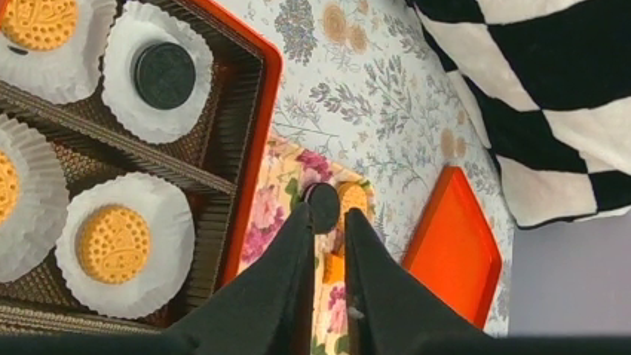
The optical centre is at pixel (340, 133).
Q1. What are the coordinates, in cm, of the orange cookie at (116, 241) in a camera-centered frame with axes x right, y down, z forward?
A1. (-14.0, 6.8, 39.9)

